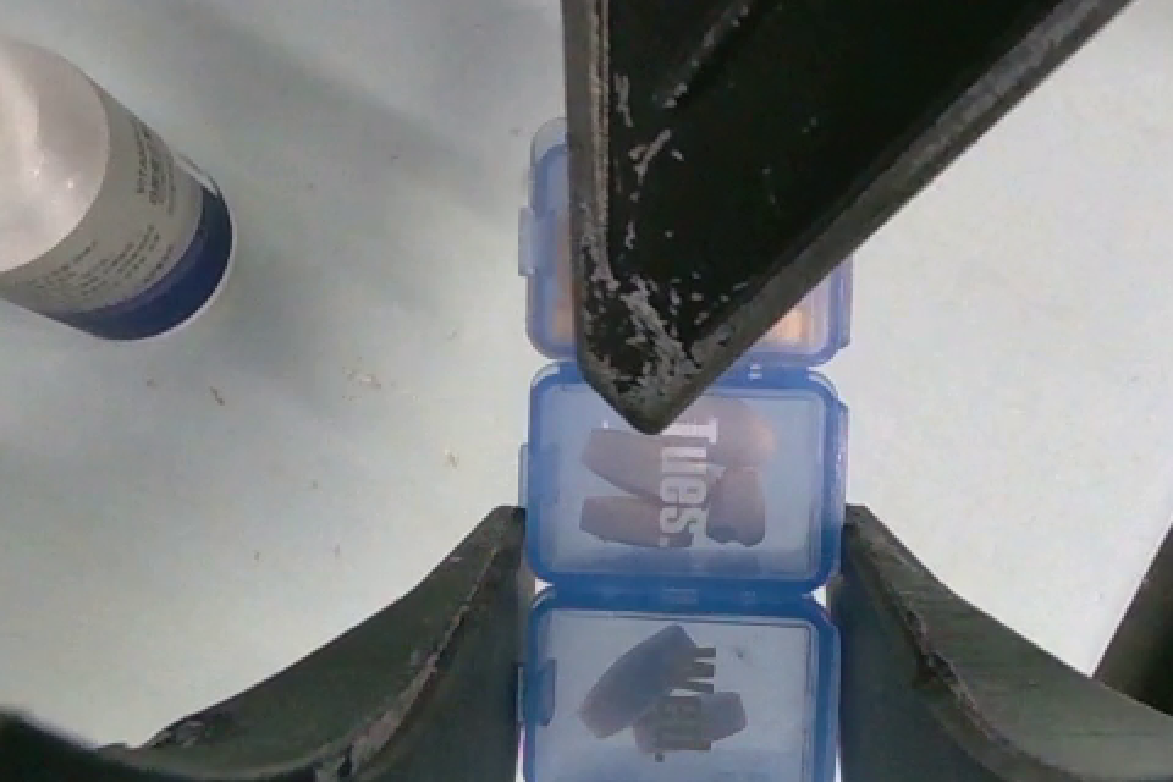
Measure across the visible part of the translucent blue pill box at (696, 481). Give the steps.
True size ≈ 3.9 cm
Endpoints: (523, 476), (840, 486)
Size in pixels = √((840 − 523)² + (486 − 476)²) = 317 px
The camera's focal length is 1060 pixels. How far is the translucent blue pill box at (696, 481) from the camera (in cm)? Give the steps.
Depth = focal length × true size ÷ size in pixels = 1060 × 3.9 ÷ 317 = 13.0 cm
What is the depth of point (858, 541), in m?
0.128
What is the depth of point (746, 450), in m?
0.128
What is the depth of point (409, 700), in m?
0.082
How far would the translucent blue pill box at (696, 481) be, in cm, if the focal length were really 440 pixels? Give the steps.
Depth = focal length × true size ÷ size in pixels = 440 × 3.9 ÷ 317 = 5.4 cm
